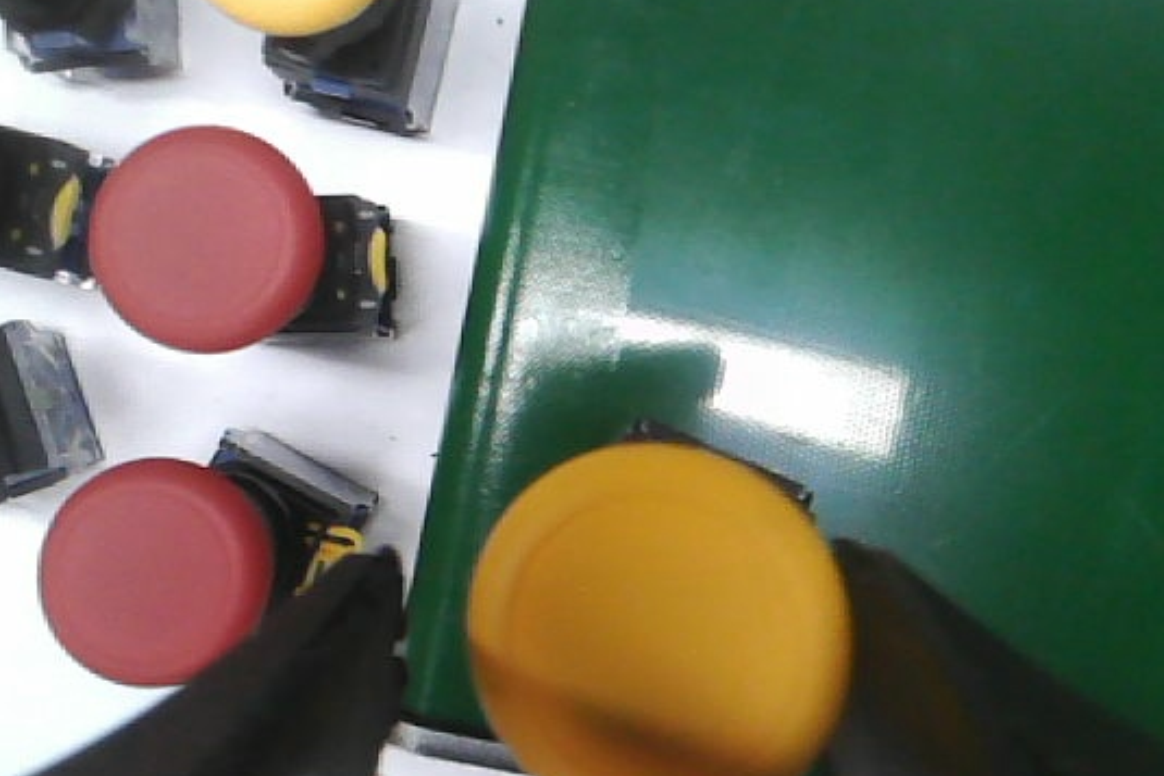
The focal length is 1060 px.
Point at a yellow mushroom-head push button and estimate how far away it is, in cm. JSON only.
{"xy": [658, 631], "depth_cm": 10.3}
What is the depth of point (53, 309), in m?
0.254
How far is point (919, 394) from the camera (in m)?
0.181
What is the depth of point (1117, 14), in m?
0.181
